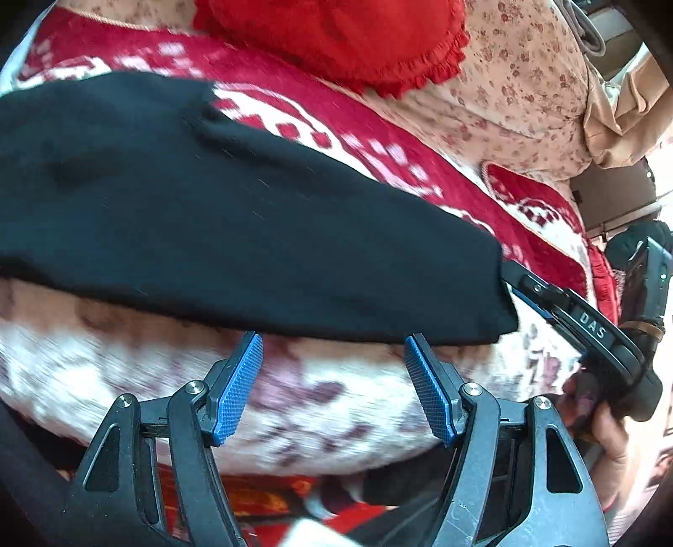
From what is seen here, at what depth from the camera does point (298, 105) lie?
199mm

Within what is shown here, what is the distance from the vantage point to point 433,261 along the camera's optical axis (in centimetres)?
19.7

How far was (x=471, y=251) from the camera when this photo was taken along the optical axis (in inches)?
8.75

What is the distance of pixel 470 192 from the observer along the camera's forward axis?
0.320 meters

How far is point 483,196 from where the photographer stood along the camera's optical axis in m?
0.339

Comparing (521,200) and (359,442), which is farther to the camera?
(521,200)

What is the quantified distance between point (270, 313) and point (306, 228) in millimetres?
53

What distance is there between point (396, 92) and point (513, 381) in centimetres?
47.6

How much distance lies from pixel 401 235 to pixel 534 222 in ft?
1.638

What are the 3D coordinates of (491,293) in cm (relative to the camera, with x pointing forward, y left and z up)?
(22.3, -15.7, -1.8)

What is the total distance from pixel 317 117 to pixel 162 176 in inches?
6.10

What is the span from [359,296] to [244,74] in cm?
23.1

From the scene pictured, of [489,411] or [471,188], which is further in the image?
[471,188]

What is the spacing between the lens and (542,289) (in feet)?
0.482

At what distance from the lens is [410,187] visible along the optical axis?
0.240 meters

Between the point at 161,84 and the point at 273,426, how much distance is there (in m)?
0.241

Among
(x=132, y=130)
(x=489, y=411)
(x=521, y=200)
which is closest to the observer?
(x=489, y=411)

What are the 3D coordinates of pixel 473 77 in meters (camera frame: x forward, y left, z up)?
(0.353, -0.285, 0.403)

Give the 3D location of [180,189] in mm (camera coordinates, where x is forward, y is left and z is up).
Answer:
(113, 80, 45)

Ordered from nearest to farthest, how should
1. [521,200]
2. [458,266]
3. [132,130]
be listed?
[132,130]
[458,266]
[521,200]

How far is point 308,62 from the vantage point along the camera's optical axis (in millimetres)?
269

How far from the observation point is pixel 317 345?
0.159m

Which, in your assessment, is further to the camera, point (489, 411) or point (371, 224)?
point (371, 224)
